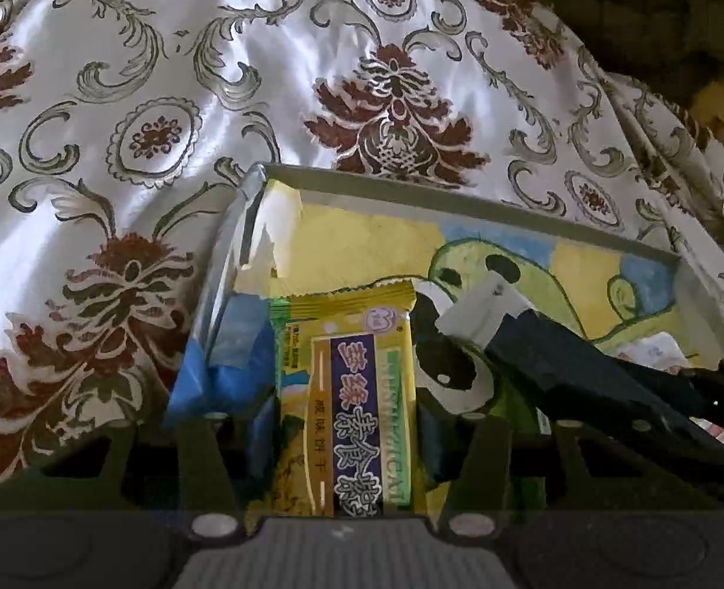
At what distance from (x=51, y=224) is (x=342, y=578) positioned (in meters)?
0.224

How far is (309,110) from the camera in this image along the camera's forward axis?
12.49 inches

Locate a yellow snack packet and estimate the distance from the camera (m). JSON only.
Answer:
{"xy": [346, 402], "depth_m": 0.133}

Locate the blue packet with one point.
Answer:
[546,348]

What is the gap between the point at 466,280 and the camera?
10.30 inches

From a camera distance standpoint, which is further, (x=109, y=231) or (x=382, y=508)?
(x=109, y=231)

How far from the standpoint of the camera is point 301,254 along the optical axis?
0.785 ft

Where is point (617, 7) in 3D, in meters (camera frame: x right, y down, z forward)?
(0.433, -0.473, 0.521)

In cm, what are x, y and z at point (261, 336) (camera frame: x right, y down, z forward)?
(-4.1, 1.7, 17.6)

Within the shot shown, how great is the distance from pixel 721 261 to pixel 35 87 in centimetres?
62.5

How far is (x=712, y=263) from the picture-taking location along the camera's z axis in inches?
13.06

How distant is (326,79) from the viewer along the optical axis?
33.4 cm

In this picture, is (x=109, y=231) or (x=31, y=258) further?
(x=109, y=231)

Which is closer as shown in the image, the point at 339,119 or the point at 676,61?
the point at 339,119

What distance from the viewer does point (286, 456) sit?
0.125 m

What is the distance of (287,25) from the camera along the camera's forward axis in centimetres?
32.7

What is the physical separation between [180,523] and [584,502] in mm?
67

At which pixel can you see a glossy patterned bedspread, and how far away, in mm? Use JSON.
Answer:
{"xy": [103, 88], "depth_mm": 249}

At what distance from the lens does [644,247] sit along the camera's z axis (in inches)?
11.92

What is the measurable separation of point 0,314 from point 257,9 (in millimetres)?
316
